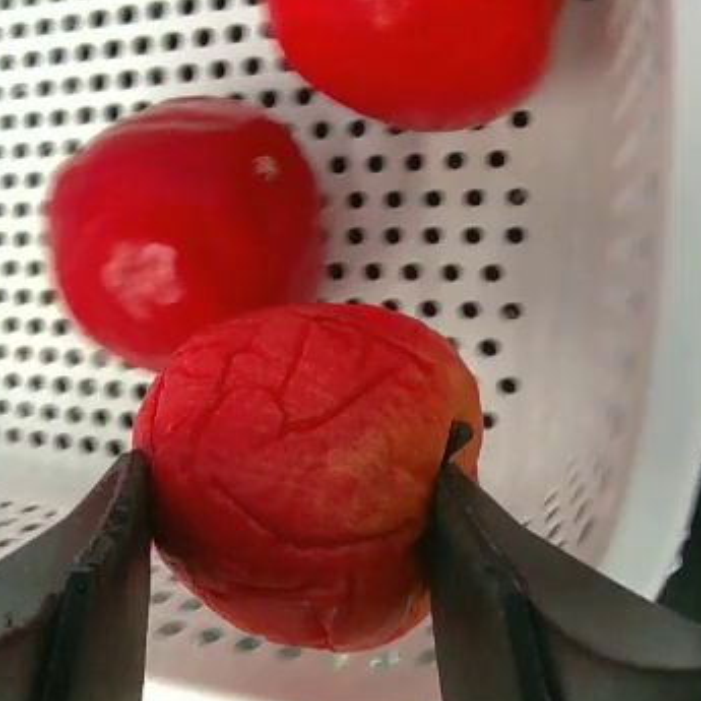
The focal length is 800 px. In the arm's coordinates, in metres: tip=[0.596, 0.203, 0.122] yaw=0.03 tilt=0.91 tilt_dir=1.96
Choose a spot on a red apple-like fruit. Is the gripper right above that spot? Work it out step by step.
Red apple-like fruit: pixel (305, 470)
Where the gripper would land: (299, 480)
Gap right in the image ≈ 0.011 m
Gap up in the image ≈ 0.006 m
Image right, in the arm's axes = (cos(yaw), sin(yaw)) = (cos(0.03), sin(0.03)) = (1.000, 0.030)
Image up, in the arm's axes = (-sin(yaw), cos(yaw)) = (-0.030, 1.000)
Move = gap right · image right + gap up · image up = 0.011 · (1.000, 0.030) + 0.006 · (-0.030, 1.000) = (0.011, 0.006) m
Goal = tip + move = (0.596, 0.203) + (0.011, 0.006) = (0.607, 0.209) m
Distance to move = √(0.011² + 0.006²) = 0.013 m
Lined up (within 0.02 m)? 0.013 < 0.02, so yes
